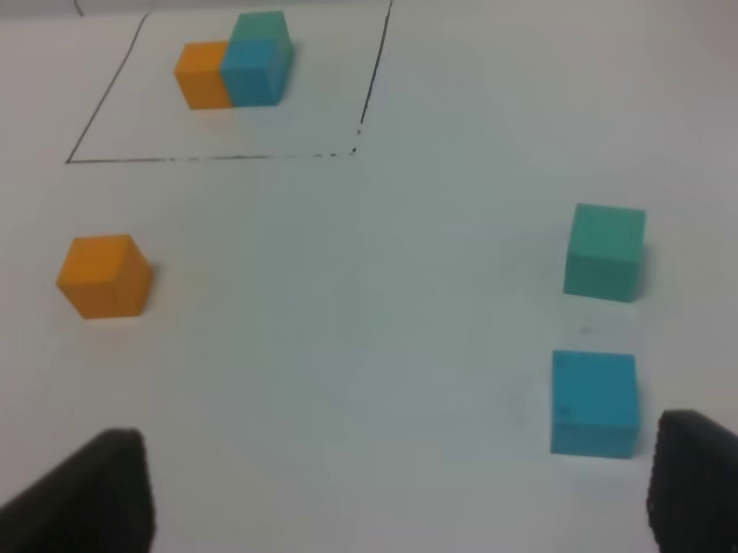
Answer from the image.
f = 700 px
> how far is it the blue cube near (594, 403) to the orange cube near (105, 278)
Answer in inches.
11.3 inches.
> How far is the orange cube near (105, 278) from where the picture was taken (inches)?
16.8 inches.
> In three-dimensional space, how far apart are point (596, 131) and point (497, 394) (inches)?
8.9 inches.
